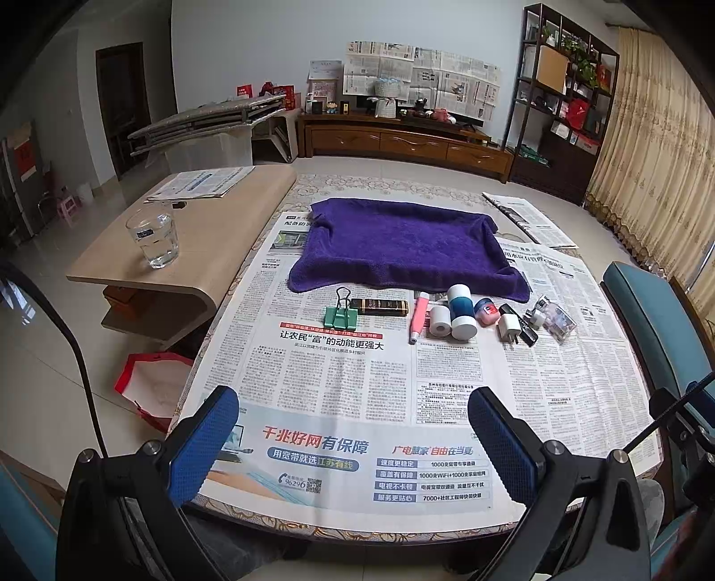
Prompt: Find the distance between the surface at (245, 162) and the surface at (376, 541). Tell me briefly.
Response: 1905 mm or so.

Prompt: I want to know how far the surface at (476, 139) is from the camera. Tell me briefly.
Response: 1853 mm, roughly.

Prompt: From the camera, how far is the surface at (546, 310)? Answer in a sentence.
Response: That's 376 mm.

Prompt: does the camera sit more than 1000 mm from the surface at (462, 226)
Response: No

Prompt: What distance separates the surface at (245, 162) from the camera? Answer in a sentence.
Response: The camera is 1501 mm from the surface at (245, 162).

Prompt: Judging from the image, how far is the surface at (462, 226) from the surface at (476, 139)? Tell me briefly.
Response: 2022 mm or so.

